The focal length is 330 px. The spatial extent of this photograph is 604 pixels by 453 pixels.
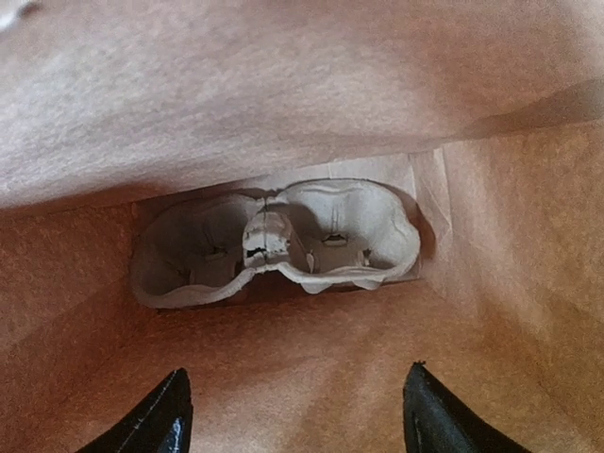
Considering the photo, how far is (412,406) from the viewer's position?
0.281 feet

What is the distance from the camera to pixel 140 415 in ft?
0.211

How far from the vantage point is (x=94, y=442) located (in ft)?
0.172

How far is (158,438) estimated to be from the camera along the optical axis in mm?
66

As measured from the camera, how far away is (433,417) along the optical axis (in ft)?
0.231

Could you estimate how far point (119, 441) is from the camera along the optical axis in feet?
0.177
